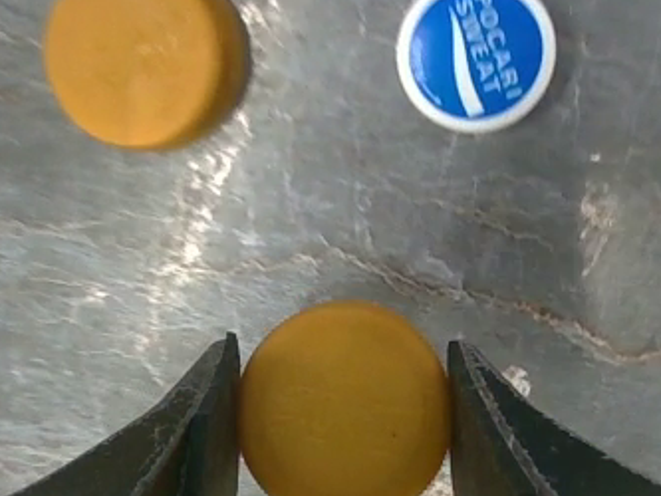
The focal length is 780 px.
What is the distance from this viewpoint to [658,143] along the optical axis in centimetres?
15.2

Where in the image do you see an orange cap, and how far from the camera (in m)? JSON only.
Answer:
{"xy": [346, 411], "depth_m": 0.134}

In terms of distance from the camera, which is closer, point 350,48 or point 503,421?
point 503,421

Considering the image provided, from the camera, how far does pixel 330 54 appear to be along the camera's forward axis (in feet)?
0.529

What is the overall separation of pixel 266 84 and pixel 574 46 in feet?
0.208

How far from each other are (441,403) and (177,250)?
72 millimetres

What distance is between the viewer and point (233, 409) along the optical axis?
0.132 meters

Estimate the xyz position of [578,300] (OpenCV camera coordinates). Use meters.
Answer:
(0.052, 0.011, 0.161)

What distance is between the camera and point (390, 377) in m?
0.136

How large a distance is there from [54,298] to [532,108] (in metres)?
0.117

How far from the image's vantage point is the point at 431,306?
0.548 ft

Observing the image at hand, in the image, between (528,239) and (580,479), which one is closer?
(580,479)

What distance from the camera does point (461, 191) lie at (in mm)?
161

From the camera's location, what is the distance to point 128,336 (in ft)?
0.601

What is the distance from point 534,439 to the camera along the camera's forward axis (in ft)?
0.317

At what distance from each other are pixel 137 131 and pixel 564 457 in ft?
0.359

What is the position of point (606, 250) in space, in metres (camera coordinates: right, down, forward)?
(0.057, 0.001, 0.158)
